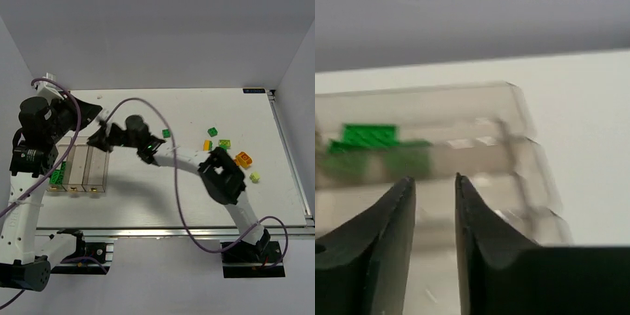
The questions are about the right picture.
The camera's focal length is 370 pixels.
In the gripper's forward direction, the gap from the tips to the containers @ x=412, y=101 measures 8.0 in.
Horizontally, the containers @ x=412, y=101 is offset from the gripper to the left.
